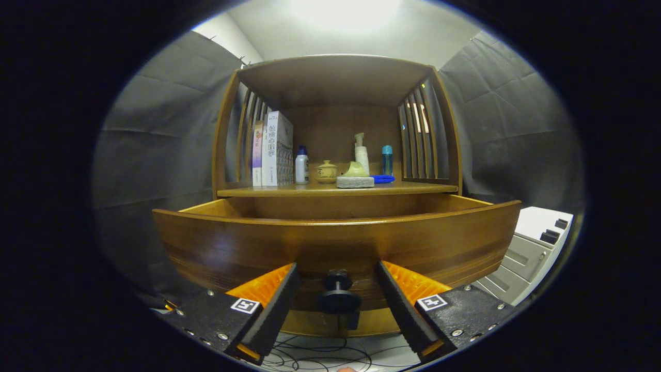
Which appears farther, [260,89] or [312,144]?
[312,144]

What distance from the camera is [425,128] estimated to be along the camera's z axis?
1.408 feet

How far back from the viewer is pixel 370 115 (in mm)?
631

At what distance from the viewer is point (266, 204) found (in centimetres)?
41.5

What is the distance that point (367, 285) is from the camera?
0.148m

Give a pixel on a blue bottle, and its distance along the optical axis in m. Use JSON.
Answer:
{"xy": [387, 159], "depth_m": 0.554}

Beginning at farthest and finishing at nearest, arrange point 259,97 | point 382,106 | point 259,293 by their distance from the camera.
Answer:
point 382,106 > point 259,97 > point 259,293

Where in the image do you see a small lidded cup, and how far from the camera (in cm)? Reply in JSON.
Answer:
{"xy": [327, 171], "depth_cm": 53.4}

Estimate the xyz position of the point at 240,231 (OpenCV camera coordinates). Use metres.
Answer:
(-0.089, 0.042, 0.139)

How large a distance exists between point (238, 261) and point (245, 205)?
0.892 ft

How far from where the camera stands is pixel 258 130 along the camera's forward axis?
0.472 m

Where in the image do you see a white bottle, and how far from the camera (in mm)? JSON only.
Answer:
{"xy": [301, 166], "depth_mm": 516}

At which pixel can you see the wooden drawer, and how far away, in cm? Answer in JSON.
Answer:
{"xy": [335, 241], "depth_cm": 14.2}

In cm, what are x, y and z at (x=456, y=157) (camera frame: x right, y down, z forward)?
(26.9, -9.0, 29.5)

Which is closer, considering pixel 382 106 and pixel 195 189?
pixel 382 106

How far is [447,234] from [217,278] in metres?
0.277

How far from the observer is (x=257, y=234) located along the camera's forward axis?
140mm

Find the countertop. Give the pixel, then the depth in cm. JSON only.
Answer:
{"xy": [424, 188], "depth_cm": 30.8}

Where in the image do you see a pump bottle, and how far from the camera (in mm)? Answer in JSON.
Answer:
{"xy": [361, 152], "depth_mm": 563}

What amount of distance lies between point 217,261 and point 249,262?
0.048 metres

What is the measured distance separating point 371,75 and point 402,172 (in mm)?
437

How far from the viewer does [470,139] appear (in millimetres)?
822

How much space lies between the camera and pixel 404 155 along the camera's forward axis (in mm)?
613
